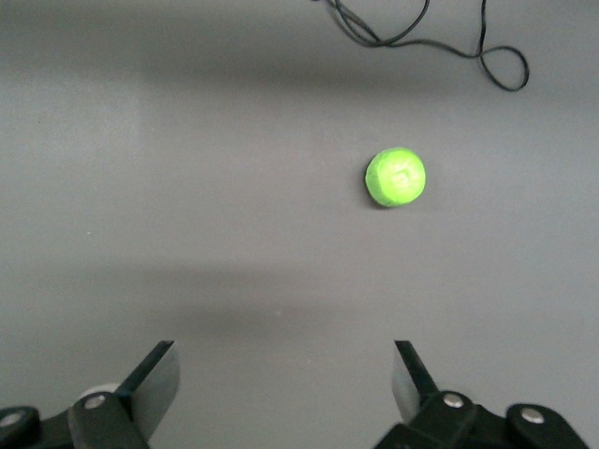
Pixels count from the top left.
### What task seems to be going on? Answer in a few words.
Possibly reaching for a round object

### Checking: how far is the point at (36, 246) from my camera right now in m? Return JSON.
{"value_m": 0.507}

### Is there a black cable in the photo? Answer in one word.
Yes

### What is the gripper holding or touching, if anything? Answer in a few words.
Nothing

